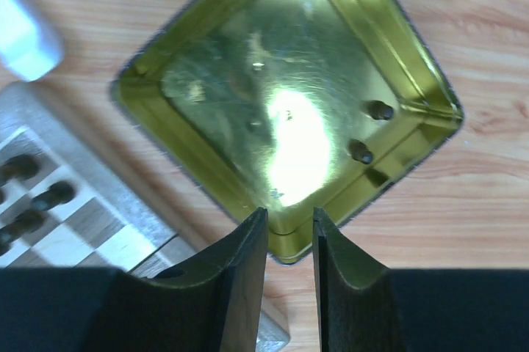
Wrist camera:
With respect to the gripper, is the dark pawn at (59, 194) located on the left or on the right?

Hmm, left.

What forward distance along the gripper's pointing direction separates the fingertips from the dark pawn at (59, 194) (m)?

Around 0.044 meters forward.

